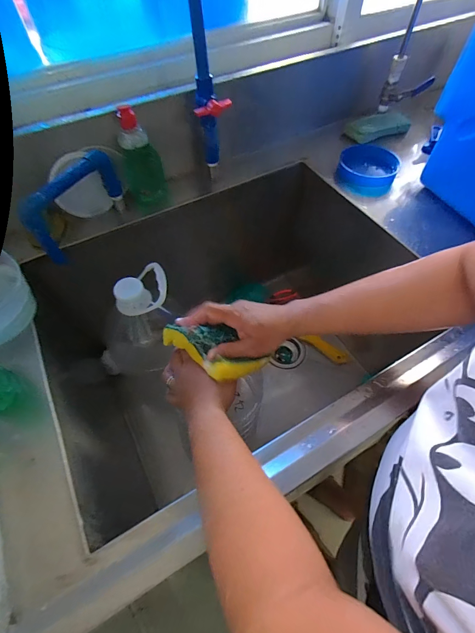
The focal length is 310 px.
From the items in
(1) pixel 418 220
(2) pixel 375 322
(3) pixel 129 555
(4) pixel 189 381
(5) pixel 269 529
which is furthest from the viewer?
(1) pixel 418 220

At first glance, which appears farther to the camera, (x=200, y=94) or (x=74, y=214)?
(x=74, y=214)

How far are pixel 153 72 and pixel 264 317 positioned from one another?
0.536 meters

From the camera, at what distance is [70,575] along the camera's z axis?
0.297 metres

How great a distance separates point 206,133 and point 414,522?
0.629 meters

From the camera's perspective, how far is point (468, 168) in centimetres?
50.6

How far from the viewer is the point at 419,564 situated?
0.539ft

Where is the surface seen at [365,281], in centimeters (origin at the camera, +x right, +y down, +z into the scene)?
(15.8, -4.3, 38.1)

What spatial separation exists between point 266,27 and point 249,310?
0.642 metres

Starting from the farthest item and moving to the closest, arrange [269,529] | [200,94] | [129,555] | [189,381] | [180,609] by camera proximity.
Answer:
[180,609] → [200,94] → [189,381] → [129,555] → [269,529]

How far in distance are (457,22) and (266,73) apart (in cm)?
52.6

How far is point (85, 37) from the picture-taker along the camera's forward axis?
2.601 feet

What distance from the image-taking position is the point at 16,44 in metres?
0.580

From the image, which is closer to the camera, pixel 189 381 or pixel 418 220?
pixel 189 381

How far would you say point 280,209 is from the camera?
2.530 feet

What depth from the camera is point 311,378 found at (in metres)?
0.811

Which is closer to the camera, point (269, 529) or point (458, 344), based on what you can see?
point (269, 529)

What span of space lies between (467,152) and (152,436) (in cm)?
83.8

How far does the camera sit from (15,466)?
0.356 metres

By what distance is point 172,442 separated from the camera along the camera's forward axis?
0.758 m

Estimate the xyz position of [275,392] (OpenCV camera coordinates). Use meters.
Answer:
(0.099, 0.200, 0.809)

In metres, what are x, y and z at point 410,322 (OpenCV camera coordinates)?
(0.200, 0.007, 0.355)

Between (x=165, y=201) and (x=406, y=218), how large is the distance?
0.466 m
